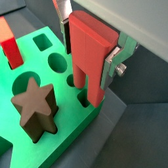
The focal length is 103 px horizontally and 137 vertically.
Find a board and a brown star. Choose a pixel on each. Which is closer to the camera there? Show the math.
Board: at (62, 125), depth ≈ 17.0 cm
Brown star: at (36, 115), depth ≈ 12.9 cm
Comparison: 12.9 < 17.0
Closer: brown star
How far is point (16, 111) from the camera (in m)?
0.173
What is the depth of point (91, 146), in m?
0.205
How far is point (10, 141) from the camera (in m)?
0.152
